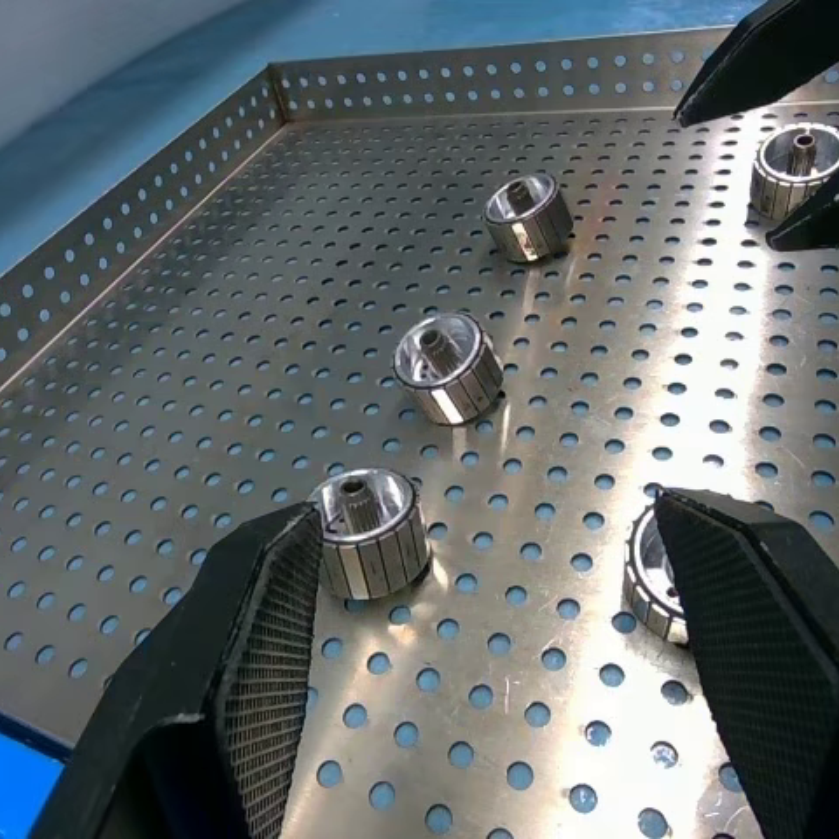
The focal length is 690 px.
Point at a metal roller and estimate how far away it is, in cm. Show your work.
Pixel: (374, 537)
Edge pixels: (361, 468), (380, 596)
Size in pixels = √((380 − 361)² + (596 − 468)²) = 129 px
Actual size ≈ 4.2 cm
Depth = focal length × actual size / size in pixels = 690 × 4.2 / 129 = 22.5 cm
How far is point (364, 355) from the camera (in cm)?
32.3
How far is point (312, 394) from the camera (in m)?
0.311
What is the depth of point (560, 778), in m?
0.179
